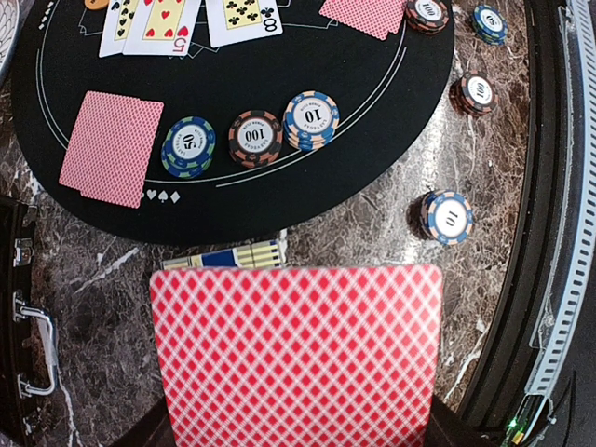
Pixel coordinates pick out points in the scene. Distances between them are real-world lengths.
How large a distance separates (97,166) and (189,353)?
23.3 centimetres

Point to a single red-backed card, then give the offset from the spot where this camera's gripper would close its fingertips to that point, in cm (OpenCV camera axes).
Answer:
[296,354], offset (-0.1, -2.7, -2.9)

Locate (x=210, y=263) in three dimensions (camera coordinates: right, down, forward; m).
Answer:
(-0.057, 0.028, 0.226)

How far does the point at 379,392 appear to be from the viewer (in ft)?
0.205

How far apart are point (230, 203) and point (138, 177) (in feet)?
0.257

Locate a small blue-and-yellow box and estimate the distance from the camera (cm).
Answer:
(233, 256), 22.6 cm

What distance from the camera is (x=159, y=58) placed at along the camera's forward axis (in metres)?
0.242

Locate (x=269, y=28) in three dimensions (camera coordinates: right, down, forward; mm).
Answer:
(-17, -169, 240)

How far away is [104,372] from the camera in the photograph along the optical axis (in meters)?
0.250

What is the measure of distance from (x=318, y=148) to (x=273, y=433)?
0.673 feet

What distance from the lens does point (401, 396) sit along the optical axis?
62 millimetres

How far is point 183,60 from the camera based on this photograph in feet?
0.792

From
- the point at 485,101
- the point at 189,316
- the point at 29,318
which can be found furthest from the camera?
the point at 29,318

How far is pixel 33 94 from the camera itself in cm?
24.4

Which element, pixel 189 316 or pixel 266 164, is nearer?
pixel 189 316

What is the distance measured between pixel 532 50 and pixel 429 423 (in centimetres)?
36.8

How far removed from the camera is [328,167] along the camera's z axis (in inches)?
9.49

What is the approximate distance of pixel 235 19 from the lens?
24.0cm
